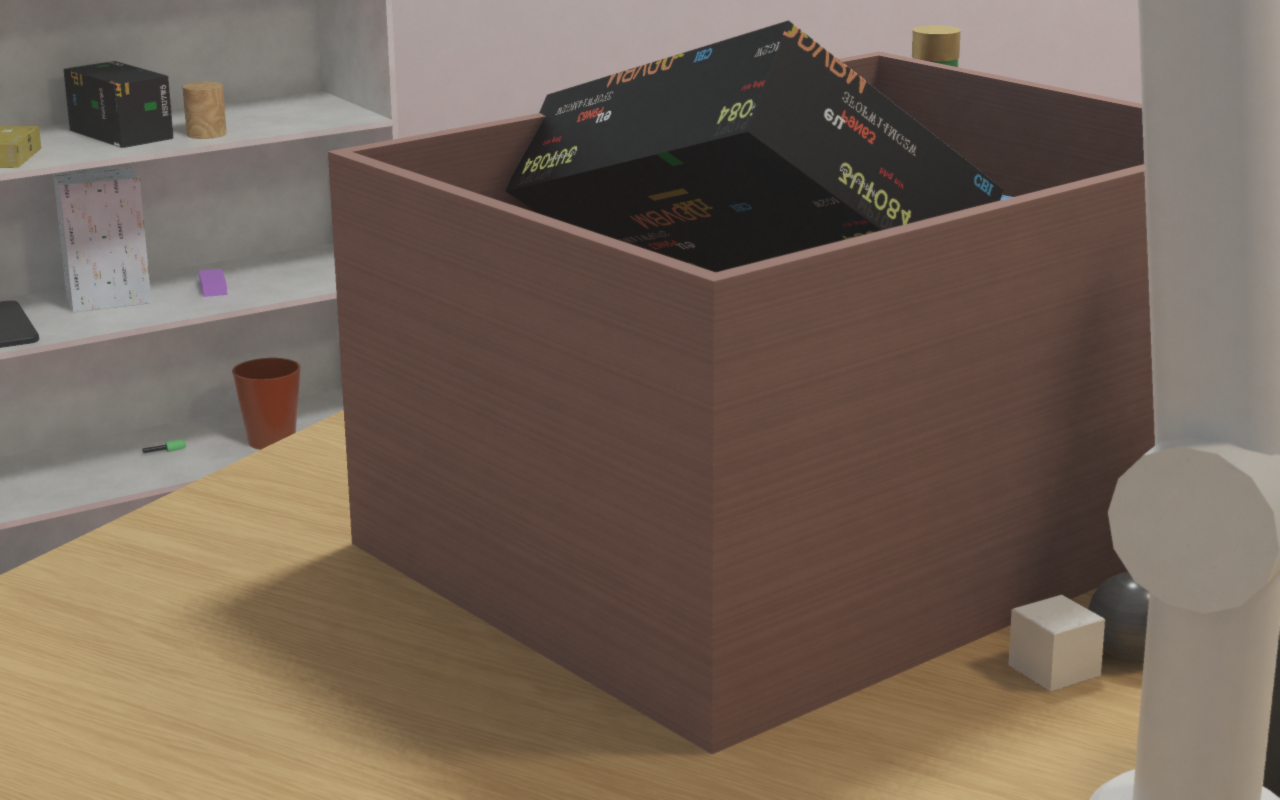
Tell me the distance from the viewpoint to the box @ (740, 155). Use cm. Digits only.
99.8

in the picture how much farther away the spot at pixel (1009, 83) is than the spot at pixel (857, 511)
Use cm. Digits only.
27.1

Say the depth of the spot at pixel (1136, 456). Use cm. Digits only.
108.5

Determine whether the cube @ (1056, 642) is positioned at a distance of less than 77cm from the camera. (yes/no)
No

